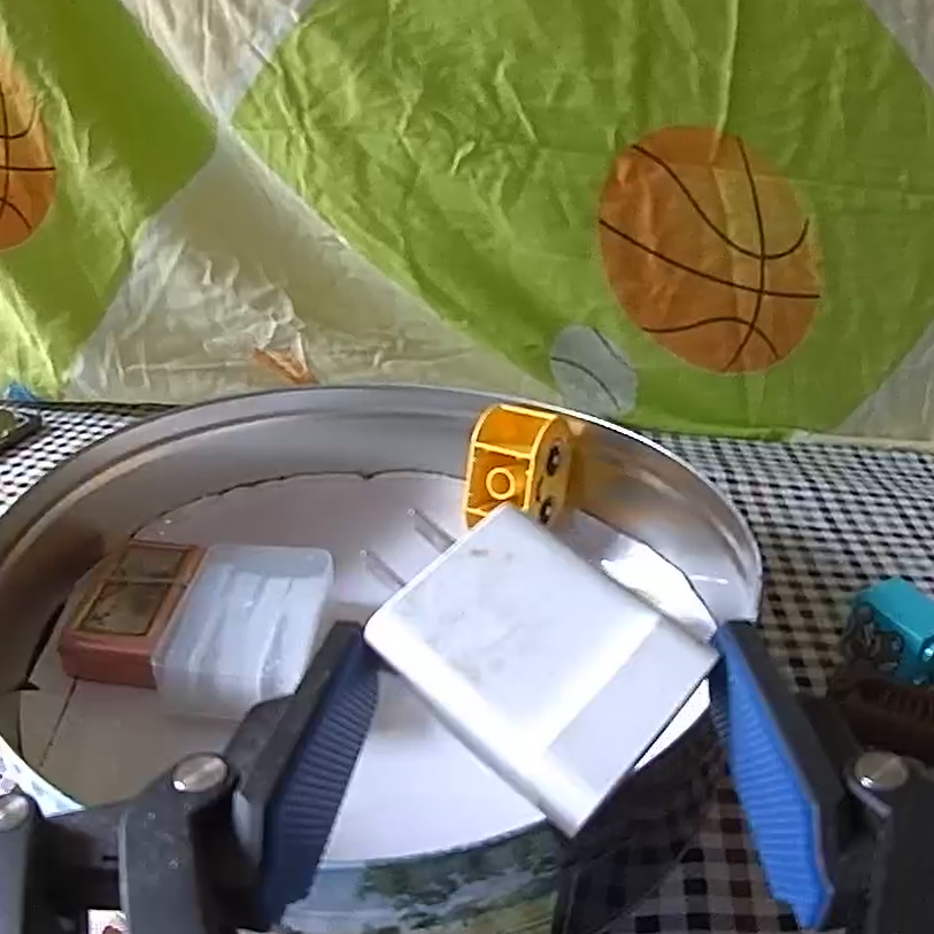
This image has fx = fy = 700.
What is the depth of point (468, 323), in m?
0.454
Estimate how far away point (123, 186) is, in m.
0.385
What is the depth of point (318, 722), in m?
0.090
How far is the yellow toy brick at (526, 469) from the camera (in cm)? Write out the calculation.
Real span ≈ 5.3 cm
Edge pixels: (465, 463), (576, 475)
Span in pixels = √((576 - 465)² + (475 - 463)²) = 112 px
Depth = focal length · real span / span in pixels = 700 · 5.3 / 112 = 33.1 cm
